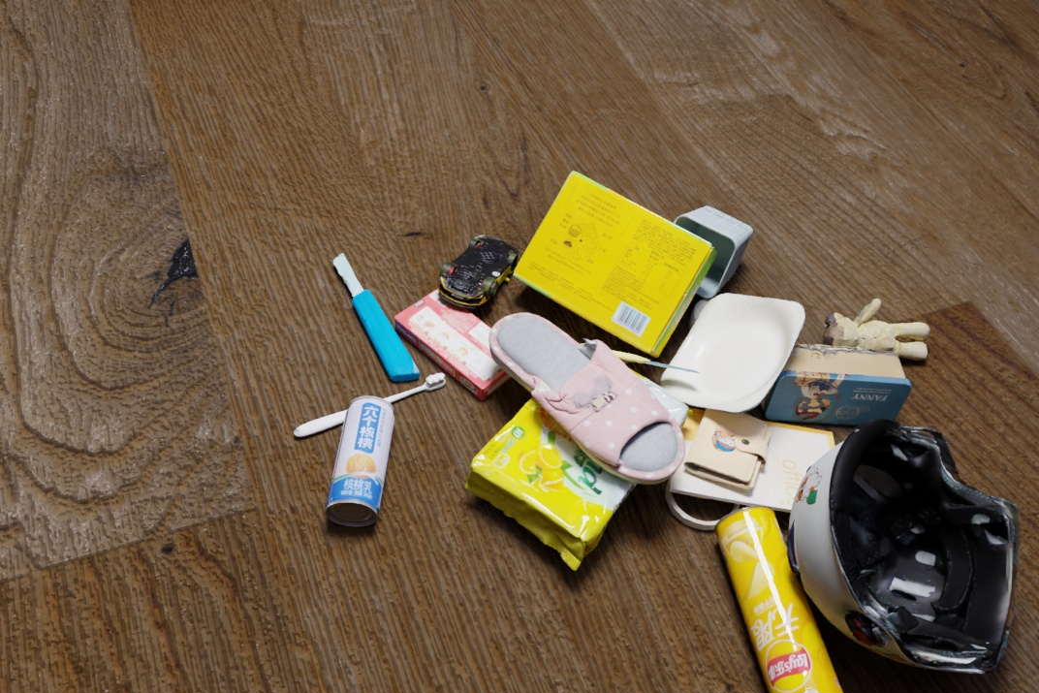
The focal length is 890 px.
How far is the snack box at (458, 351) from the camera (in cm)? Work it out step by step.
Edge pixels: (408, 306), (503, 384)
Actual size: about 15.0 cm
Apparent size = sqrt((503 - 408)^2 + (384 - 306)^2) = 123 px
Distance = focal length * actual size / apparent size = 890 * 15.0 / 123 = 108.5 cm
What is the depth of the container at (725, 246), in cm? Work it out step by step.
Edge pixels: (691, 210), (717, 294)
Actual size: about 11.8 cm
Apparent size = sqrt((717 - 691)^2 + (294 - 210)^2) = 88 px
Distance = focal length * actual size / apparent size = 890 * 11.8 / 88 = 119.3 cm
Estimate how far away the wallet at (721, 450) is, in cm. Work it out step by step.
Edge pixels: (694, 436), (765, 459)
Actual size: about 8.6 cm
Apparent size = sqrt((765 - 694)^2 + (459 - 436)^2) = 75 px
Distance = focal length * actual size / apparent size = 890 * 8.6 / 75 = 102.1 cm
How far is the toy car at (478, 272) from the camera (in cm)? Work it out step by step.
Edge pixels: (505, 242), (448, 303)
Actual size: about 10.8 cm
Apparent size = sqrt((505 - 448)^2 + (303 - 242)^2) = 83 px
Distance = focal length * actual size / apparent size = 890 * 10.8 / 83 = 115.8 cm
